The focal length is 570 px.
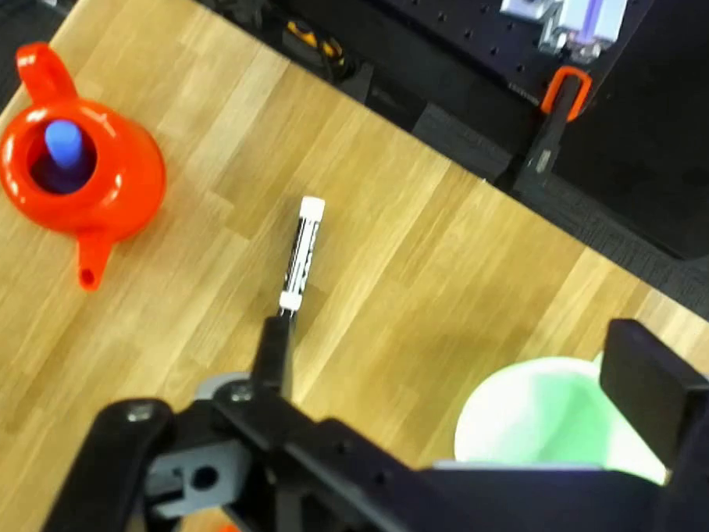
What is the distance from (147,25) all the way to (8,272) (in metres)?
0.235

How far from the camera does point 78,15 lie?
47.3cm

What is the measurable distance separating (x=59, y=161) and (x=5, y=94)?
1007 millimetres

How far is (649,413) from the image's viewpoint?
0.455ft

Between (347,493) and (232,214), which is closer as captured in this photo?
(347,493)

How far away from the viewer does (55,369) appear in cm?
46.9

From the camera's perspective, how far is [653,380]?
0.136 meters

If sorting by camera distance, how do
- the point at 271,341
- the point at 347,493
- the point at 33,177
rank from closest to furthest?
the point at 347,493
the point at 271,341
the point at 33,177

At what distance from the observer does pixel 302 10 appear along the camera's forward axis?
1.546ft

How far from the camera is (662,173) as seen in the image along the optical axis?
48.4cm

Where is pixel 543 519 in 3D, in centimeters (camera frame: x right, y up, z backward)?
(2.8, -3.8, -8.5)

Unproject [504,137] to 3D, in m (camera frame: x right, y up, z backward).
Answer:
(0.125, 0.108, -0.481)

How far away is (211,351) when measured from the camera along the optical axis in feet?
1.559

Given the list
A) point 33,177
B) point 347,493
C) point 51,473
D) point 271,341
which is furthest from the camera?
point 51,473

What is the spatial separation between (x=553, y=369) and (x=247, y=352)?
24.5 cm

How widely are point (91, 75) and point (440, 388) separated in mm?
391

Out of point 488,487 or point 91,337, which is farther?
point 91,337

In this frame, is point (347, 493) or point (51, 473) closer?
point (347, 493)

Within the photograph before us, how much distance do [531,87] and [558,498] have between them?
43.7 cm

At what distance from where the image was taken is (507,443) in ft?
1.576

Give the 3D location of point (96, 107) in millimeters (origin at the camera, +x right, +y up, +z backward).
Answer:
(-181, 111, -399)

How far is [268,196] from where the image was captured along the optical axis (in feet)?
1.579

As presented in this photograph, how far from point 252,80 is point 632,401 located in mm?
416
